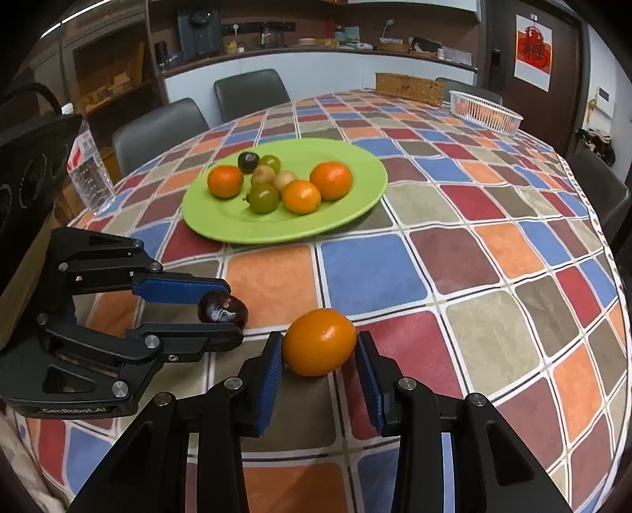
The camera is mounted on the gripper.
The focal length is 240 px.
delta depth the white basket at <486, 108> vs the orange at <319, 342> (inches)? Roughly is fine. Leave out the unit.

14

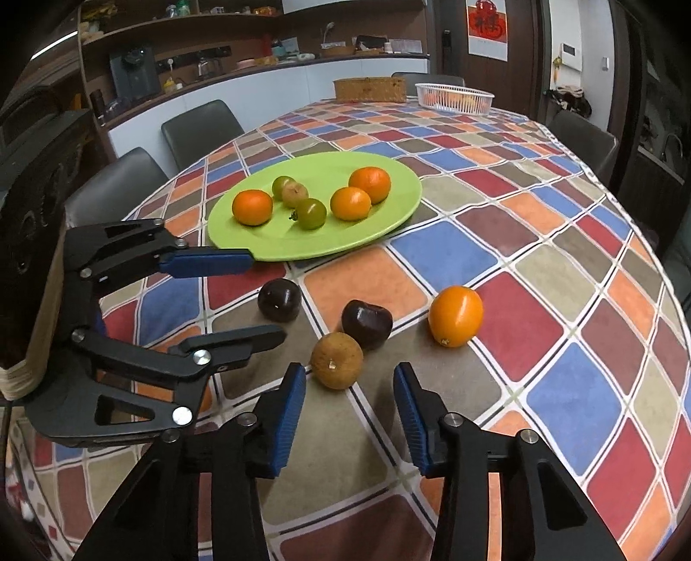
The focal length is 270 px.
delta depth the green plate at <403, 188> vs the orange at <455, 316> (inches)? Roughly is fine. Leave out the unit.

4

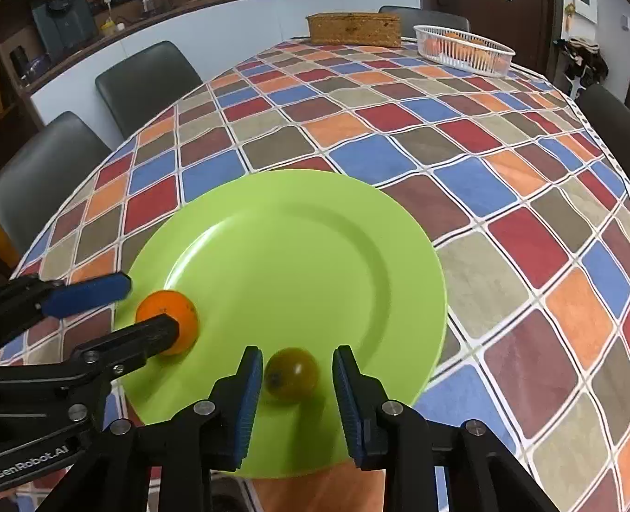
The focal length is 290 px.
delta depth the plate at <293, 236> vs the small olive-green fruit at <292, 374> (inches)? Roughly is fine. Leave out the unit.

3

